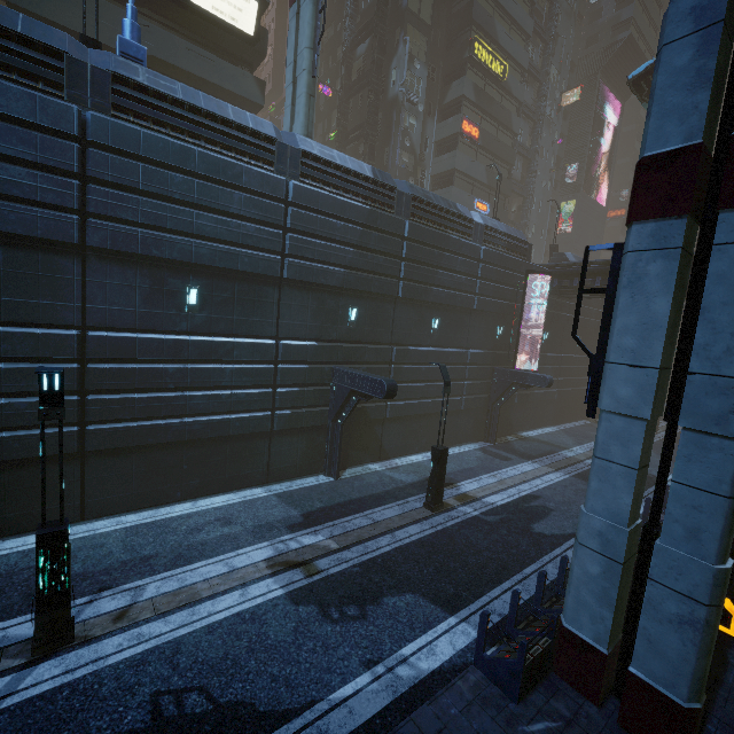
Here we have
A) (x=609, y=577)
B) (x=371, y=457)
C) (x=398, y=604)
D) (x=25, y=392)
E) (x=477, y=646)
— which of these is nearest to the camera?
(x=609, y=577)

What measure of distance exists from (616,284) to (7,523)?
53.6 feet

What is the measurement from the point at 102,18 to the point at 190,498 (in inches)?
936

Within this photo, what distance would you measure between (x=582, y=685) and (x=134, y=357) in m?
13.8

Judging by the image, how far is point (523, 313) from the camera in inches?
972

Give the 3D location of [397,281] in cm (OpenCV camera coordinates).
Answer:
(145, -407, 1747)

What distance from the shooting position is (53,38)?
9820 mm

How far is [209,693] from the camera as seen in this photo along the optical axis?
6.66 m

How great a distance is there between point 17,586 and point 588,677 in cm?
1265

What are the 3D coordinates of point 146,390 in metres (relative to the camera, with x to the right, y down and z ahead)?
(-7.17, 0.76, 11.91)

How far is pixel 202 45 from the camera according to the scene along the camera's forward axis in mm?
22234

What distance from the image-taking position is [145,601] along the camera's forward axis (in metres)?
8.55

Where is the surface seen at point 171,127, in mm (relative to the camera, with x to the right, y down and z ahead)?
(-6231, -7620, 11695)

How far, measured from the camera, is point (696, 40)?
587 centimetres

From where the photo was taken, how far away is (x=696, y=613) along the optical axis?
5.86m

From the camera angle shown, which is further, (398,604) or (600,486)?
(398,604)

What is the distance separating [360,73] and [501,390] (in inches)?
1224

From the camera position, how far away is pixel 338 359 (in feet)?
52.7

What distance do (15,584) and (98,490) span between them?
3072 millimetres

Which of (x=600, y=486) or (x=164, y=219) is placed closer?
(x=600, y=486)

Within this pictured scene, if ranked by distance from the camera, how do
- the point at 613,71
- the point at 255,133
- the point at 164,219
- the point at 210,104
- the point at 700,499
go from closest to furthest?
the point at 700,499 → the point at 164,219 → the point at 210,104 → the point at 255,133 → the point at 613,71

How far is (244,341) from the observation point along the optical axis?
13438 mm

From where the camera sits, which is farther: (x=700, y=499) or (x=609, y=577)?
(x=609, y=577)
